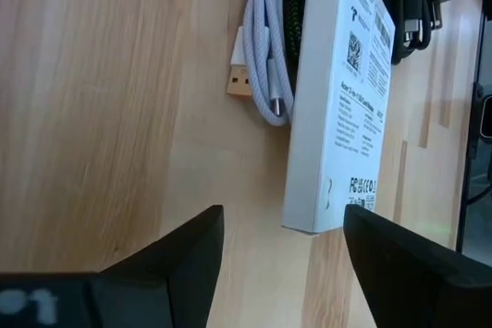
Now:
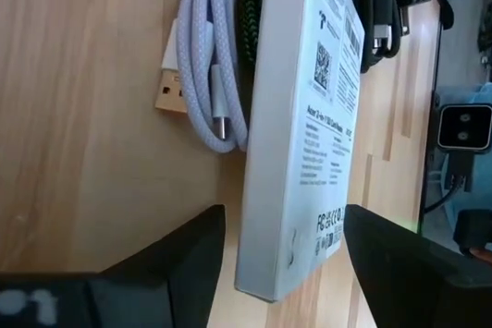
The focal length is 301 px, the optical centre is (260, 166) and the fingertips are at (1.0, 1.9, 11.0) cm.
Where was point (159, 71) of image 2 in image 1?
[229, 67]
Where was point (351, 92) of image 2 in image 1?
[382, 79]
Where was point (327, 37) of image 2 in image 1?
[359, 28]
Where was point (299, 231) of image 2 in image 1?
[334, 184]
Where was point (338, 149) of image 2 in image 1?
[370, 126]
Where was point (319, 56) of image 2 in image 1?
[351, 43]
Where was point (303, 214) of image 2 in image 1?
[338, 171]
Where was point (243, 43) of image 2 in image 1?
[290, 41]
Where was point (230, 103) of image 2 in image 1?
[283, 87]
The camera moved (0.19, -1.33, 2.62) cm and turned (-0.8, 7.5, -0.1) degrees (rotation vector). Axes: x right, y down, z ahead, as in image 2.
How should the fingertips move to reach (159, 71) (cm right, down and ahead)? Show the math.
Same point in image 1: (229, 67)
Lens distortion: small
With the camera's turn undone = (229, 67) rotated by (0.8, -7.5, 0.1) degrees = (188, 60)
Disparity in x = 188 − 159 = 29 px
Pixels from centre = 188 − 260 = -72 px
Depth = (focal length × move right − pixels from centre × move ahead) / disparity = (301 × 0.19 − (-72) × 2.62) / 29 = (57.19 − (-188.64)) / 29 = 245.83 / 29 = 8.5 cm
Right of the camera = (x − centre x) × depth / focal length = (159 − 260) × 8.5 / 301 = -2.9 cm
Down from the camera = (y − centre y) × depth / focal length = (71 − 166) × 8.5 / 301 = -2.7 cm
Offset = (right, down, depth) − fingertips = (-2.9, -2.7, 8.5) − (1.0, 1.9, 11.0) = (-3.9, -4.6, -2.5) cm
Between the fingers? no
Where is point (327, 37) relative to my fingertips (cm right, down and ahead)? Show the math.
Same point in image 1: (359, 28)
Lens distortion: small
With the camera's turn undone = (359, 28) rotated by (0.8, -7.5, 0.1) degrees = (318, 28)
Disparity in x = 318 − 327 = -9 px, too small to triangulate
Depth by eye ≈ 10.3 cm
Right of the camera = (x − centre x) × depth / focal length = (327 − 260) × 10.3 / 301 = 2.3 cm
Down from the camera = (y − centre y) × depth / focal length = (37 − 166) × 10.3 / 301 = -4.4 cm
Offset = (right, down, depth) − fingertips = (2.3, -4.4, 10.3) − (1.0, 1.9, 11.0) = (1.3, -6.3, -0.7) cm
Between the fingers? no
